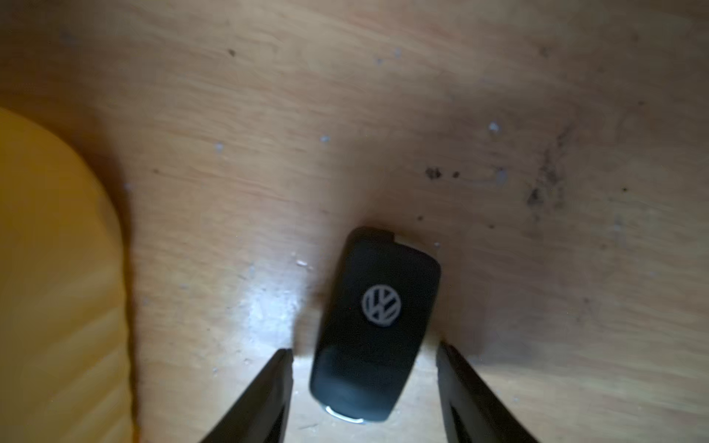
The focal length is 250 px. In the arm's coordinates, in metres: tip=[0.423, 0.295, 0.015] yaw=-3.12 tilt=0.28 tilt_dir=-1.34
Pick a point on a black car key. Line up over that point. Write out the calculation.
Black car key: at (378, 318)
Where the gripper would land: (360, 360)
Gap right in the image ≈ 0.007 m
Gap up in the image ≈ 0.025 m
Image right, in the arm's axes = (cos(yaw), sin(yaw)) = (cos(-3.12), sin(-3.12)) = (-1.000, -0.022)
Image up, in the arm's axes = (-sin(yaw), cos(yaw)) = (0.022, -1.000)
Move = gap right · image right + gap up · image up = 0.007 · (-1.000, -0.022) + 0.025 · (0.022, -1.000) = (-0.006, -0.025) m
Goal = tip + move = (0.423, 0.295) + (-0.006, -0.025) = (0.417, 0.270) m
Length of the move = √((-0.006)² + (-0.025)²) = 0.026 m
Lined up to begin with (within 0.02 m)? 0.026 ≥ 0.02, so no
